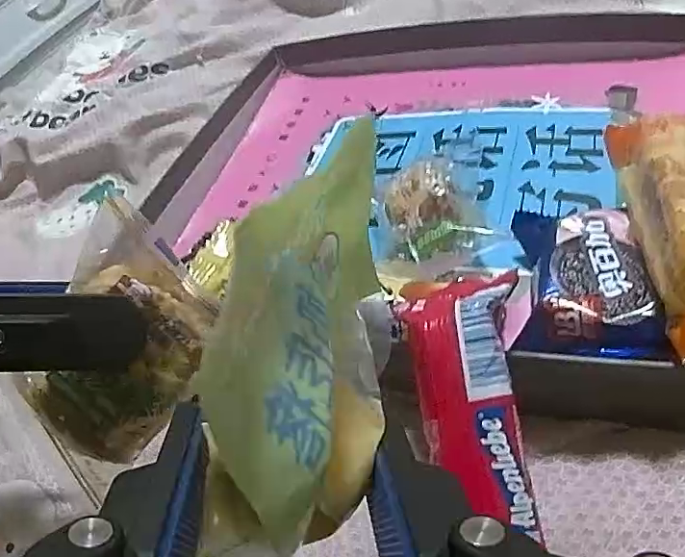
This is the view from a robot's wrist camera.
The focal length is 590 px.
distance camera to point (21, 6) = 1236 millimetres
true distance the red wafer bar located at (474, 413) to the green-topped snack bag located at (296, 355) = 63 millimetres
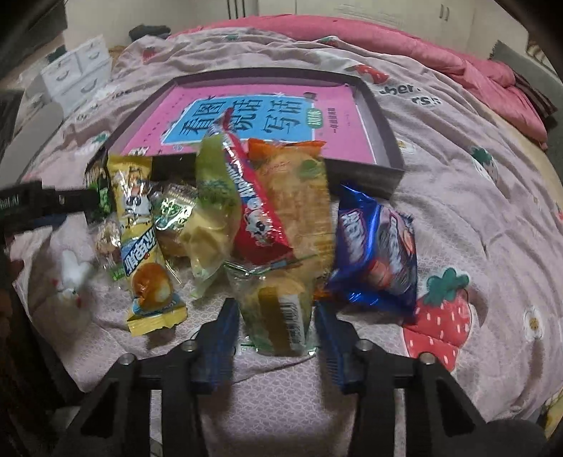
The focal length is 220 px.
distance camera to the red packet located at (252, 197) = 109 millimetres
true distance the red packet located at (252, 197) to point (184, 85) = 326 millimetres
